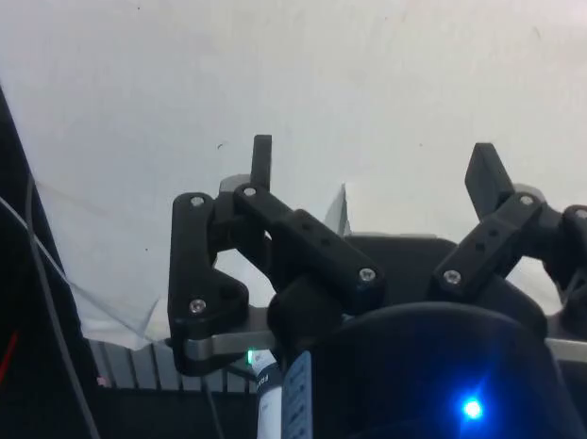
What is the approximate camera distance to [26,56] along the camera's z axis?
58.8 cm

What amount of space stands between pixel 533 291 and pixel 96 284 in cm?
63.8

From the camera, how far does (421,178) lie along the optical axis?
690mm

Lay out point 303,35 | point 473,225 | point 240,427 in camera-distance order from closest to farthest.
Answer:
point 303,35
point 473,225
point 240,427

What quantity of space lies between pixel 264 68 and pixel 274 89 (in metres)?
0.027

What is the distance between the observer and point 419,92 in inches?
23.87

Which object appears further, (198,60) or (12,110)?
(12,110)

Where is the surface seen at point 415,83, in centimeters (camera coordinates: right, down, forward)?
(12.7, -14.1, 59.8)

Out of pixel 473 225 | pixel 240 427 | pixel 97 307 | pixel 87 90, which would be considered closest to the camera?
pixel 87 90

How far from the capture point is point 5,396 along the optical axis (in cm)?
108.8

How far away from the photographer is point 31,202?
0.731 meters

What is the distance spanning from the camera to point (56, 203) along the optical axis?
2.404 feet

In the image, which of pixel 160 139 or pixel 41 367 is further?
pixel 41 367

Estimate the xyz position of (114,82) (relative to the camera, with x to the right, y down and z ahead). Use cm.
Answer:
(-18.7, -14.3, 60.6)

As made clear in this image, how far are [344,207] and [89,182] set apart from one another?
316 millimetres

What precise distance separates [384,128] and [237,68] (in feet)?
0.571

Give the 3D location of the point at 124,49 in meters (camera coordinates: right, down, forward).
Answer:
(-0.168, -0.169, 0.579)

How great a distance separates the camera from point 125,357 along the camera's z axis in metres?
0.989

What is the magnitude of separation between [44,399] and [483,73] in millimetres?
972

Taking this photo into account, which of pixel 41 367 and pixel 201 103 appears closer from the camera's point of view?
pixel 201 103

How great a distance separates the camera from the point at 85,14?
0.555 meters

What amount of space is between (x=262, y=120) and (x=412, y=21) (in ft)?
0.612

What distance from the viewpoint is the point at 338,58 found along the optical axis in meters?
0.580
